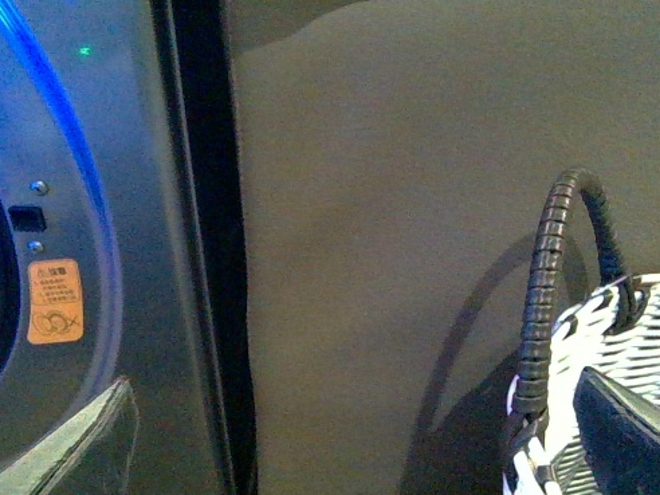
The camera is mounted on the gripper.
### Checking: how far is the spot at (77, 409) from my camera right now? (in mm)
Approx. 363 mm.

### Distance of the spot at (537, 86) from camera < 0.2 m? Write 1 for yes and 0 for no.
0

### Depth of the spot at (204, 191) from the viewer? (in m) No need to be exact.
Approx. 0.31 m.

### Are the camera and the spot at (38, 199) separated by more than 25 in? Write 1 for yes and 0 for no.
0

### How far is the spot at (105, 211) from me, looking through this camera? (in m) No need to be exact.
Approx. 0.29 m.

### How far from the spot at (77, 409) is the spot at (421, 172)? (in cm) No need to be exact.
Approx. 28 cm.

